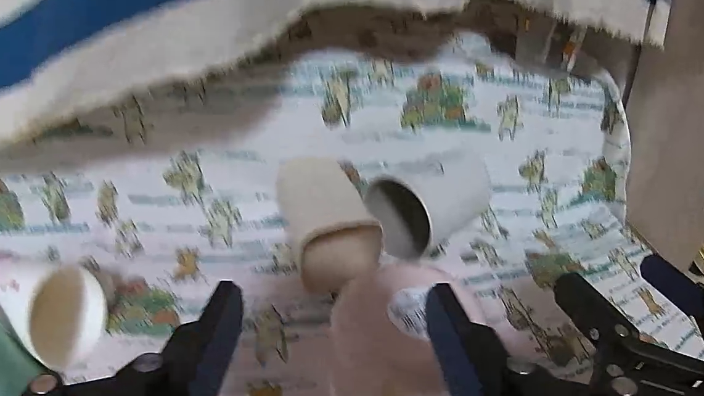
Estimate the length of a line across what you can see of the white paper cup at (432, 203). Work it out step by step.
Real size ≈ 7.1 cm
Opposite edges: (416, 163), (447, 238)
Size in the image = √((447 − 416)² + (238 − 163)²) = 81 px
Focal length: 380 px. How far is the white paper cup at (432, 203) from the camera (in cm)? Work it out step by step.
Depth = focal length × real size ÷ size in the image = 380 × 7.1 ÷ 81 = 33.3 cm
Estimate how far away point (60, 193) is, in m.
0.328
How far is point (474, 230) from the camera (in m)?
0.394
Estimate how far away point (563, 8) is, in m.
0.289
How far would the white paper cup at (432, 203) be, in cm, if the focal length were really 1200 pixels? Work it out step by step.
Depth = focal length × real size ÷ size in the image = 1200 × 7.1 ÷ 81 = 105.2 cm
